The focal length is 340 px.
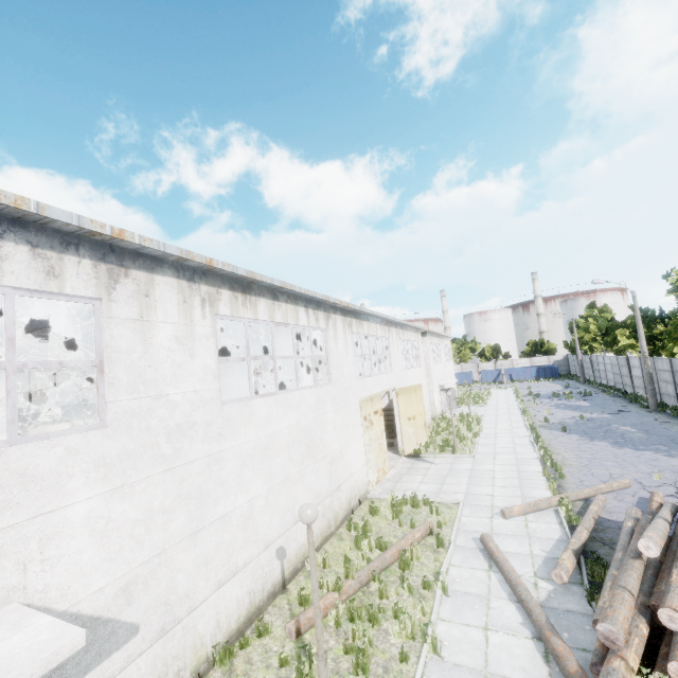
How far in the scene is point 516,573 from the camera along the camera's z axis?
7.89m

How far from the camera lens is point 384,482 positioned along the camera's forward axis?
15.6 metres

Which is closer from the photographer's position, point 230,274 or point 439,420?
point 230,274

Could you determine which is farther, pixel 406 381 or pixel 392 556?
pixel 406 381

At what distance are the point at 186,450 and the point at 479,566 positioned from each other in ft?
25.9

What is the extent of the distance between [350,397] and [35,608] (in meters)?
10.6

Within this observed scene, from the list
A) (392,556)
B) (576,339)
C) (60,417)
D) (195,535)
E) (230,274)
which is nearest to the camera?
(195,535)

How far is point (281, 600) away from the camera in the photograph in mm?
8289

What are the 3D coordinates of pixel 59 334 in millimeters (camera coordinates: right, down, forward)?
(-6941, -119, 8430)

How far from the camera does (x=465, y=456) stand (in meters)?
18.2

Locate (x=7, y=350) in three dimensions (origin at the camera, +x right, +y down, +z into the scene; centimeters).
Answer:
(-435, 15, 446)

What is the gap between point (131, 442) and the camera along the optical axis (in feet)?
18.7

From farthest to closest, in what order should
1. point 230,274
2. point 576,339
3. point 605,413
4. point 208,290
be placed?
point 576,339, point 605,413, point 230,274, point 208,290

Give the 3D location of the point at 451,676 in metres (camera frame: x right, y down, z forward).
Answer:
(1.95, 5.82, 5.85)

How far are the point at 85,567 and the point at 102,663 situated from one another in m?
1.43

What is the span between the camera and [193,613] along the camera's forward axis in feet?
20.7

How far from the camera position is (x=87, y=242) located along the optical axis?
5.47m

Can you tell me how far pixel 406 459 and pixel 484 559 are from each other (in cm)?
1005

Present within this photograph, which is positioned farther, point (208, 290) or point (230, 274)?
point (230, 274)

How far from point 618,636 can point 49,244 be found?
1041 centimetres

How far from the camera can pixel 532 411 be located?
29531mm

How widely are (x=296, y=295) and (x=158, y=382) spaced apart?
564 cm

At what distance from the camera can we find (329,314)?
13219 mm
